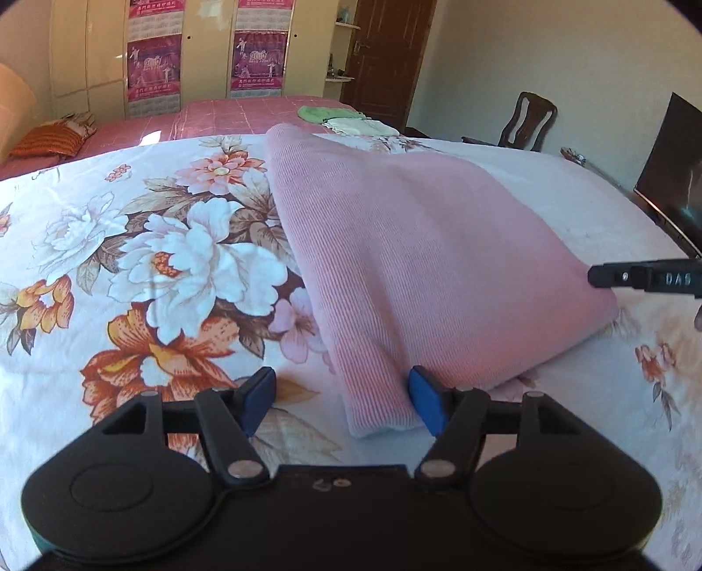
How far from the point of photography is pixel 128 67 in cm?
140.3

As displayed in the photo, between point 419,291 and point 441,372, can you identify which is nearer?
point 441,372

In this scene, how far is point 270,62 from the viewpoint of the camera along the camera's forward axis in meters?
1.849

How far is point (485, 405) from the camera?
8.7cm

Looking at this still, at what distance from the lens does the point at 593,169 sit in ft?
4.780

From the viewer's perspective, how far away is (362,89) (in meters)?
2.662

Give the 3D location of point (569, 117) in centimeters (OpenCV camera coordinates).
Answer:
(159.1, -126.8, 160.6)

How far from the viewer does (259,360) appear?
0.158 metres

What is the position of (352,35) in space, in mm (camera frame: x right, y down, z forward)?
(85, -2352, 2222)

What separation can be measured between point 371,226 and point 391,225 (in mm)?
12

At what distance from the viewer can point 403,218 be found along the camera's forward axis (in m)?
0.198

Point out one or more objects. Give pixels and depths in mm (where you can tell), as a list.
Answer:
- dark screen [671, 175]
- floral bedsheet [154, 264]: 198 mm
- wooden chair [526, 119]: 1923 mm
- pink ribbed garment [417, 264]: 175 mm

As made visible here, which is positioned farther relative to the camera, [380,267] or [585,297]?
[585,297]

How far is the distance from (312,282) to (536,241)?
19.1cm

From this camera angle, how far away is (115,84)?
4.714ft

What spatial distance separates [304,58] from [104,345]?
2.537 metres

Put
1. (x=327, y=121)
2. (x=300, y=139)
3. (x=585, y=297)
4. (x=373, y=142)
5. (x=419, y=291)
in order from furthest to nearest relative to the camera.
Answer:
(x=327, y=121) > (x=373, y=142) > (x=300, y=139) > (x=585, y=297) > (x=419, y=291)

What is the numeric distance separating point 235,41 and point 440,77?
6.657 ft
